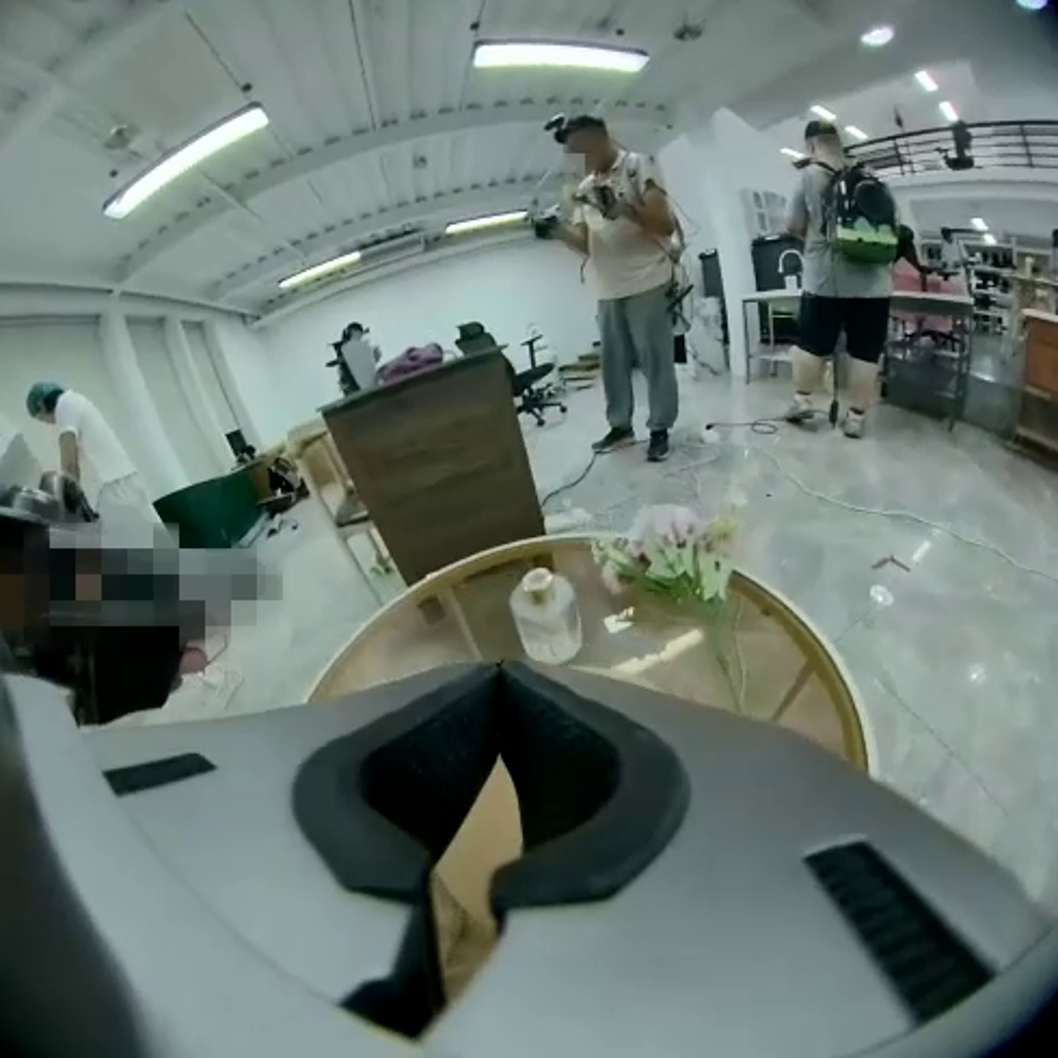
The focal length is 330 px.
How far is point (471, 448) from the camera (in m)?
0.85
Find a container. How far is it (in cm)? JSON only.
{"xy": [547, 614], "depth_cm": 31.8}
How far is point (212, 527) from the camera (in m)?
2.29
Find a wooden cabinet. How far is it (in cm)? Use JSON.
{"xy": [441, 465], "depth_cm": 84.4}
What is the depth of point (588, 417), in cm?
261.2
